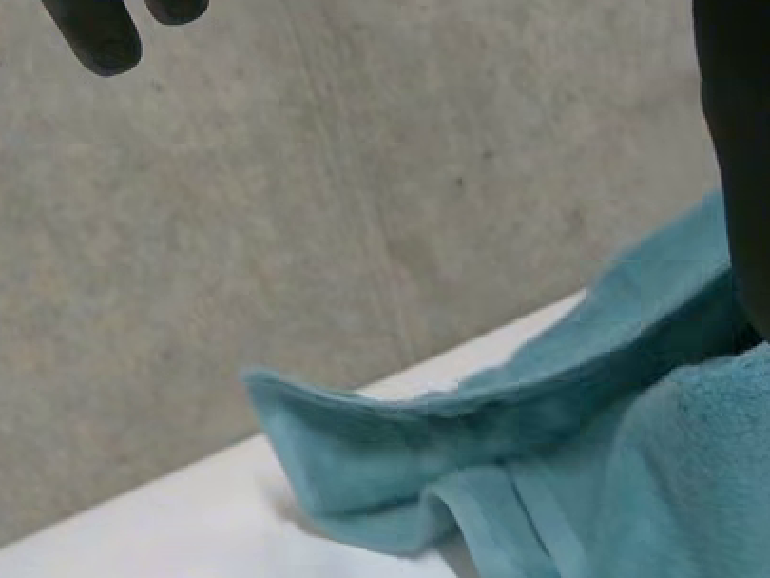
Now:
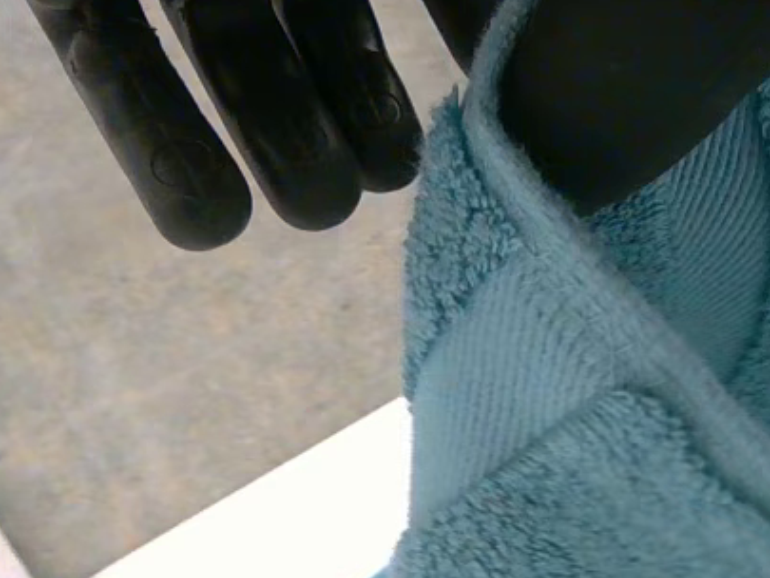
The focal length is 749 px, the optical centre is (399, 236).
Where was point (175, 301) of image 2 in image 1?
out of view
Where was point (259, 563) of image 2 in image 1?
out of view
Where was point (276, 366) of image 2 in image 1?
[80, 411]
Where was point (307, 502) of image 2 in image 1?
[87, 575]
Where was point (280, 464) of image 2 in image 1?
[69, 516]
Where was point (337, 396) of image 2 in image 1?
[144, 449]
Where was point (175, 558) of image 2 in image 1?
out of view
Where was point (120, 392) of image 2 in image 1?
out of view
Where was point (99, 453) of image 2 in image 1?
out of view
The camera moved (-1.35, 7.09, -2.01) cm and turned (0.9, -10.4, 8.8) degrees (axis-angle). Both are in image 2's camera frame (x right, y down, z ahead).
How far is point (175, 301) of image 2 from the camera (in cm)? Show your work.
In image 1: out of view, so can't triangulate
Estimated depth ≈ 67.0 cm
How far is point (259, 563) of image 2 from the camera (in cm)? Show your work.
In image 1: out of view, so can't triangulate
Estimated depth ≈ 52.7 cm
